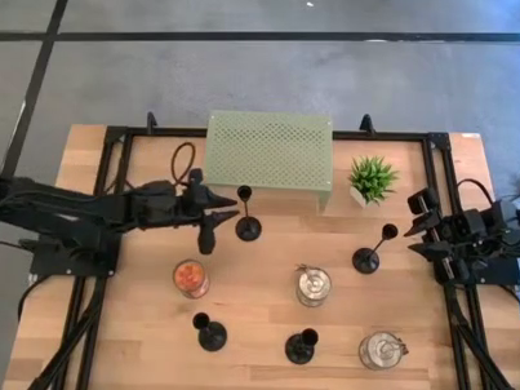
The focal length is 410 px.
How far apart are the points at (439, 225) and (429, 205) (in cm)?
4.5
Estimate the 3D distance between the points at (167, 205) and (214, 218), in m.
0.120
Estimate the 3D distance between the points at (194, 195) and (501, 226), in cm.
59.3
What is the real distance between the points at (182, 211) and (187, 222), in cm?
3.3
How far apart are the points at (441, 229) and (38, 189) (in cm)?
75.4
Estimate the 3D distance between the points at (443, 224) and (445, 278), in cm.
10.6
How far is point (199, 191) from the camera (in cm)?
82.9
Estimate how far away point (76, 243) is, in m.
0.895
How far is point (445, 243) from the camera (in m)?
0.771
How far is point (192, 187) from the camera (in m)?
0.831
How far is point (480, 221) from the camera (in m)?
0.751
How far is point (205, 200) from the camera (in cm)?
82.8
